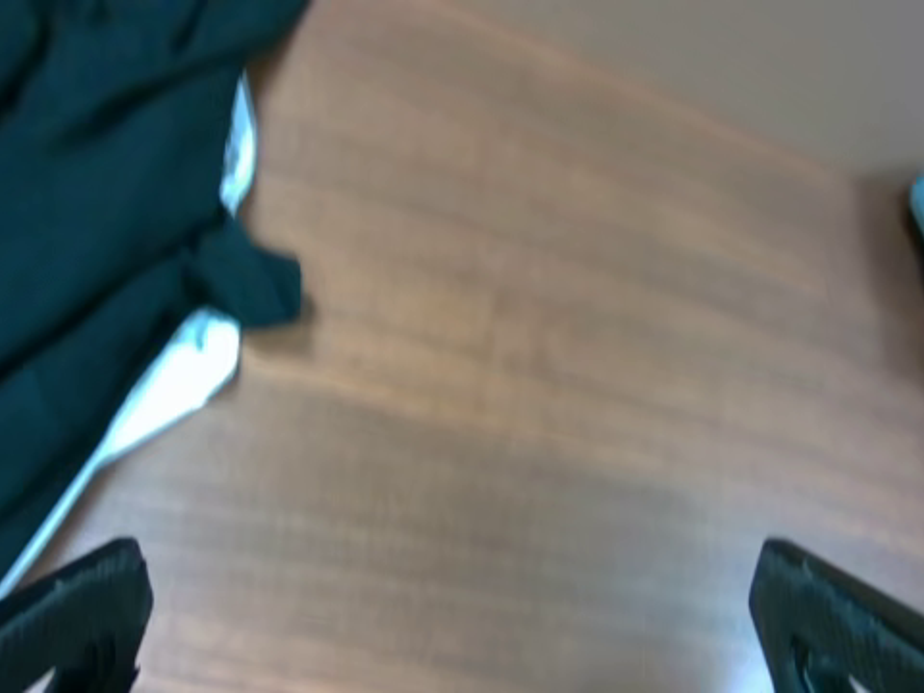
### Which direction and how far sideways to align the fingertips with the black garment at pixel (41, 239), in centimeters?
18.4 cm to the left.

